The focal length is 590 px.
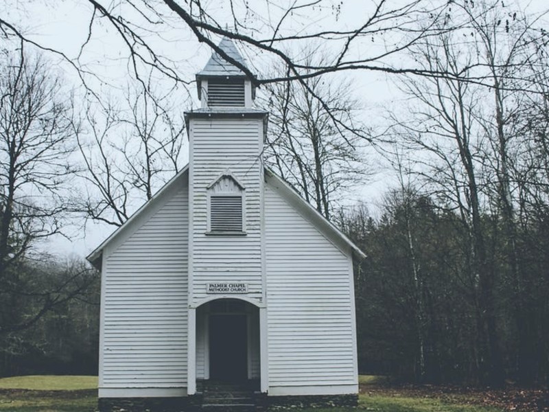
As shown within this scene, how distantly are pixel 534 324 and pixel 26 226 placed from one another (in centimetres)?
2075

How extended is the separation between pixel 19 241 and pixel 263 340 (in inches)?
533

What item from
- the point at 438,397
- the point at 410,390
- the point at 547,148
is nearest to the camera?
the point at 547,148

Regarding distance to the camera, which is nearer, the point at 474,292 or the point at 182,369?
the point at 182,369

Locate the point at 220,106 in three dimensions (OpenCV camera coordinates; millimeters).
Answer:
(-1650, -3028, 17973)

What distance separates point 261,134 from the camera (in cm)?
1781

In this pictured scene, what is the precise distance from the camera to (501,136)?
22181 mm

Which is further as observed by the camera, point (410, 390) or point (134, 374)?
point (410, 390)

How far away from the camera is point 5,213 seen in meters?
22.3

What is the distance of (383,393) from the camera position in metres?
24.6

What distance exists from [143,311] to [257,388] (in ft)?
13.0

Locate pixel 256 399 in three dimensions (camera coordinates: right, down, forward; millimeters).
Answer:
(-502, 5290, 16120)

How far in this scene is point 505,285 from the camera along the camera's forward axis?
2413 cm

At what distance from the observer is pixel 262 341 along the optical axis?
16346 mm

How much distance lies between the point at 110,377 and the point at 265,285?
5.13 meters

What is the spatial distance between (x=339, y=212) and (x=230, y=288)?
12246 mm

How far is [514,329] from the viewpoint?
89.0 feet

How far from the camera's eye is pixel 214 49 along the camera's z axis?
4133 mm

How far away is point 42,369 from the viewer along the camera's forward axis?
44101mm

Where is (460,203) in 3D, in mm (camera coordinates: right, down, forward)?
(7801, -103, 25284)

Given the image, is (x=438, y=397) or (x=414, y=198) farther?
(x=414, y=198)

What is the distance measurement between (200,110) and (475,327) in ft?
55.3

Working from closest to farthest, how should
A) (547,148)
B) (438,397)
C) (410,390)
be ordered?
(547,148)
(438,397)
(410,390)
